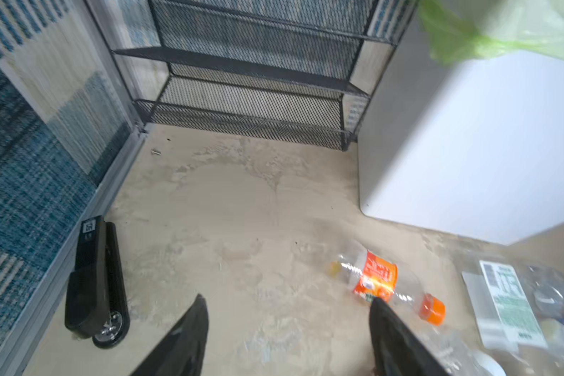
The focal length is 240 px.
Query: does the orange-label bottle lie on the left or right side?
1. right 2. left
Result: 1.
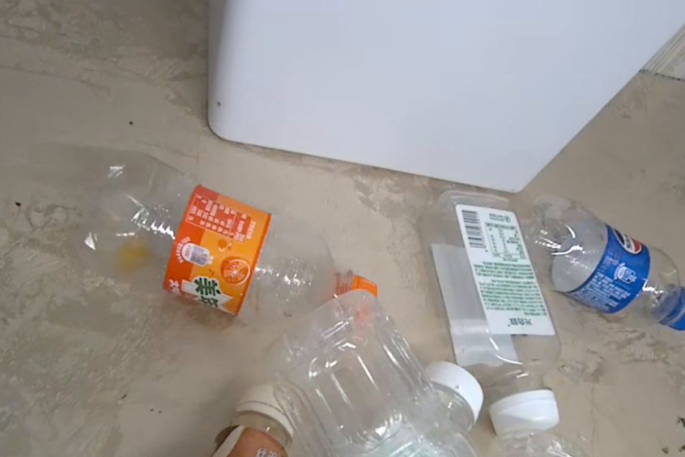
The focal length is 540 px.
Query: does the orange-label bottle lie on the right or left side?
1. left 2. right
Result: 1.
